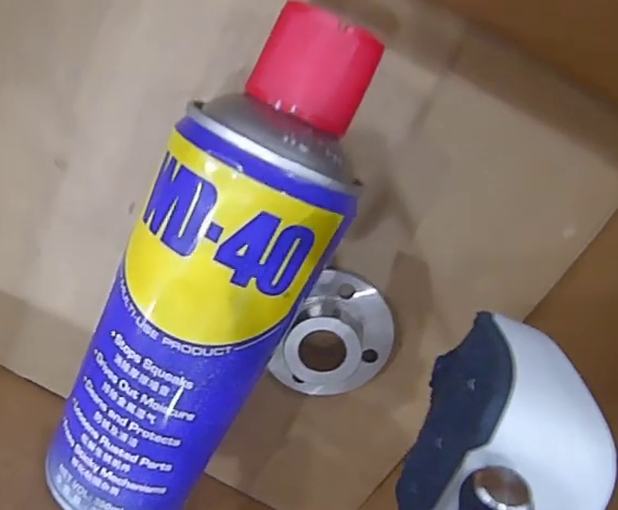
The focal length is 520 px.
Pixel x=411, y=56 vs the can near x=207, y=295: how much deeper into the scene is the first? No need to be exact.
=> That's about 5 centimeters.
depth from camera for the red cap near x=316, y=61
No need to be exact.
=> The depth is 15 centimeters.
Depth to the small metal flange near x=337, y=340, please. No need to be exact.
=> I'd say 21 centimeters.
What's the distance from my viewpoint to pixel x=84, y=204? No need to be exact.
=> The depth is 21 centimeters.
